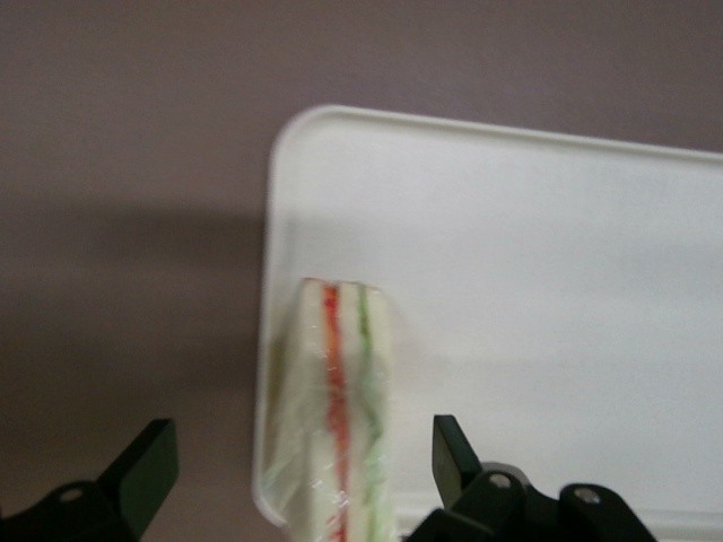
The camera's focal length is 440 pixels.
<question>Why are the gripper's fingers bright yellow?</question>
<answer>They aren't yellow; they're black.</answer>
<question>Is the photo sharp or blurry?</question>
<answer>The photo is somewhat blurry and grainy.</answer>
<question>So how far away from us is the tray at (542, 226) in this picture, in millimeters? Return JSON.</question>
<answer>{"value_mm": 271}</answer>
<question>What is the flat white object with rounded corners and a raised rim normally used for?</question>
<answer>Holding or carrying items</answer>
